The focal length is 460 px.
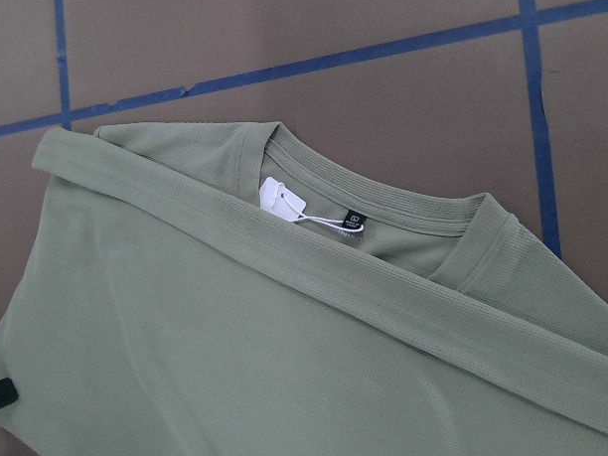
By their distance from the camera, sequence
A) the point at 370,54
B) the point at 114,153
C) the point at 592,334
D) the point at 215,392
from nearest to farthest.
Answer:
the point at 592,334, the point at 370,54, the point at 215,392, the point at 114,153

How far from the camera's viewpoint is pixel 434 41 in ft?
1.070

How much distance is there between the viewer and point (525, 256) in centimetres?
30.5

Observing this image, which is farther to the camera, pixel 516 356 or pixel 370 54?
pixel 370 54

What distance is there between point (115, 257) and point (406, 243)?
0.249 metres

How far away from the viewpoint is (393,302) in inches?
12.90

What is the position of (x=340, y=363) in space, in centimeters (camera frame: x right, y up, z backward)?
(2.7, -10.0, -33.9)

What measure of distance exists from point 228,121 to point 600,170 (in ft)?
0.880

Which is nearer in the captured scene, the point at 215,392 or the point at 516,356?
the point at 516,356

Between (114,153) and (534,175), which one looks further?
(114,153)

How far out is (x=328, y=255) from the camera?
34.3cm

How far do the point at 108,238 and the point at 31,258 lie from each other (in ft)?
0.295

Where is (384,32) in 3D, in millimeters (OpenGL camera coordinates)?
(60, 144, -337)

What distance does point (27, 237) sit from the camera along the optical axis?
1.424 feet

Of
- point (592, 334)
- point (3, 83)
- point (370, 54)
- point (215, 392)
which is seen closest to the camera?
point (592, 334)

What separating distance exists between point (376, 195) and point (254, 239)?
0.101m

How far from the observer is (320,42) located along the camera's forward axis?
0.351m

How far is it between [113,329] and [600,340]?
371mm

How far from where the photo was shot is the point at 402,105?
1.089 feet

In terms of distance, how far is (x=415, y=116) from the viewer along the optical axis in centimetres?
32.9

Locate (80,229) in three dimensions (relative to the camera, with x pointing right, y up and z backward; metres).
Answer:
(-0.200, -0.002, -0.412)

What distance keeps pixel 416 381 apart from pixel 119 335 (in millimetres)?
250

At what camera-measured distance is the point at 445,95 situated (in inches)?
12.72
